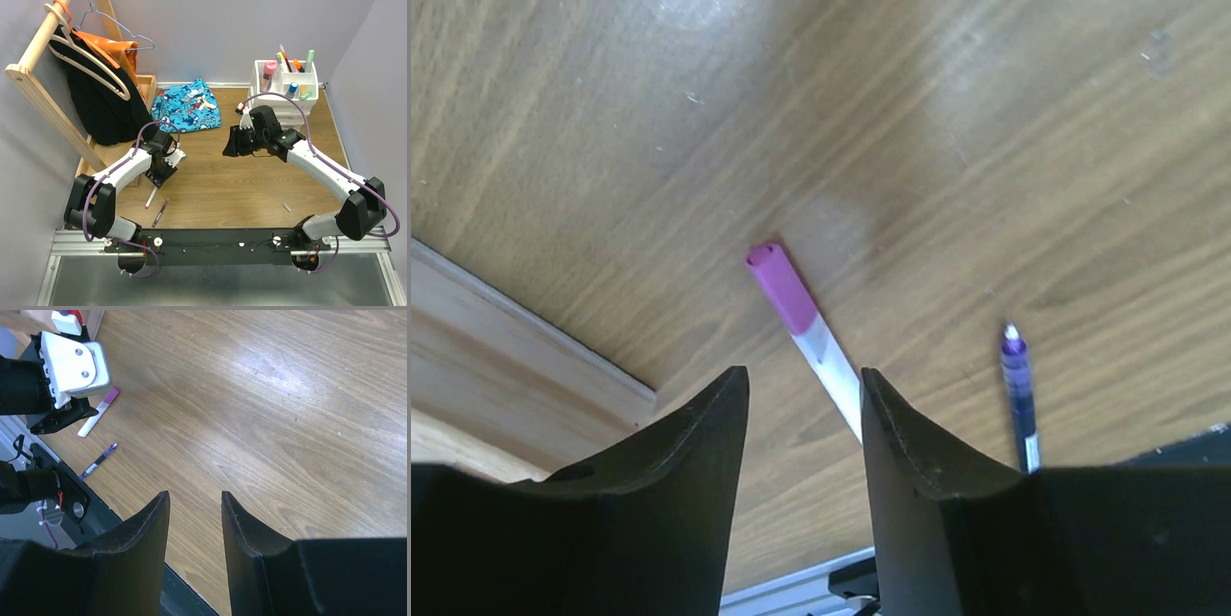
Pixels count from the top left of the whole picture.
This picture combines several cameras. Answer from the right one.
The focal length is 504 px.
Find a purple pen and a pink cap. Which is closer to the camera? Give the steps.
Purple pen: pixel (1019, 399), depth ≈ 18.8 cm
Pink cap: pixel (783, 291), depth ≈ 15.8 cm
Compare the depths: 15.8 < 18.8
Closer: pink cap
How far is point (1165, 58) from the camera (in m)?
0.116
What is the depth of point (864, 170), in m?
0.139
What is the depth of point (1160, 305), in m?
0.165
